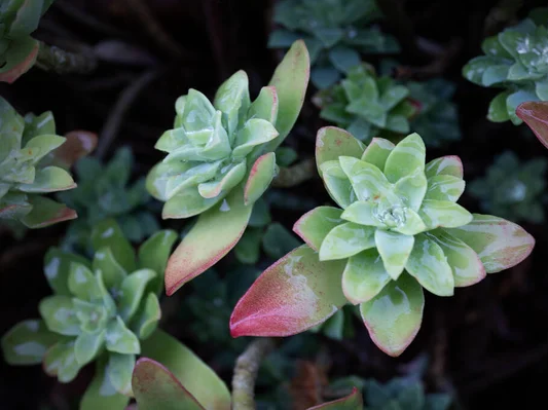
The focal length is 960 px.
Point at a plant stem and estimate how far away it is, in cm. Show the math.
Pixel: (65, 60)
Edges: (37, 56), (97, 64)
Apparent size = √((97 − 37)² + (64 − 56)²) = 61 px
Physical size ≈ 2.4 cm
Depth = focal length × physical size / apparent size = 960 × 2.4 / 61 = 37.8 cm
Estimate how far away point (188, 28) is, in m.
0.508
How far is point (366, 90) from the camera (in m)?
0.392
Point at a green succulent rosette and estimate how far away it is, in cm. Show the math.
Pixel: (378, 245)
Edges: (230, 319), (506, 220)
Apparent size = √((506 − 230)² + (319 − 220)²) = 293 px
Physical size ≈ 9.4 cm
Depth = focal length × physical size / apparent size = 960 × 9.4 / 293 = 30.8 cm
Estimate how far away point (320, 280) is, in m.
0.316
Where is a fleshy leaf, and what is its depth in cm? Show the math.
Pixel: (290, 296)
Edges: (231, 329), (343, 266)
Apparent size = √((343 − 231)² + (329 − 266)²) = 129 px
Physical size ≈ 4.1 cm
Depth = focal length × physical size / apparent size = 960 × 4.1 / 129 = 30.5 cm
